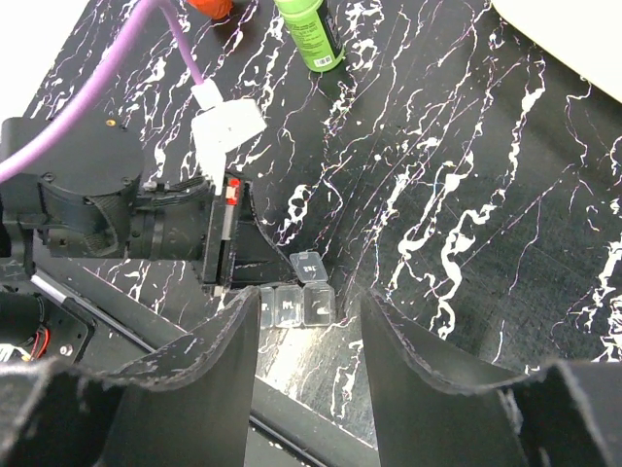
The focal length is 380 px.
Judging by eye, point (175,432) is 63 mm from the camera.
In this image, the depth of point (284,447) is roughly 356 mm.
Going straight from point (260,267) to point (284,447) covers 173 mm.
The range from the camera to point (307,451) is 352 mm.
In camera coordinates, point (75,151) has a depth of 204 mm.
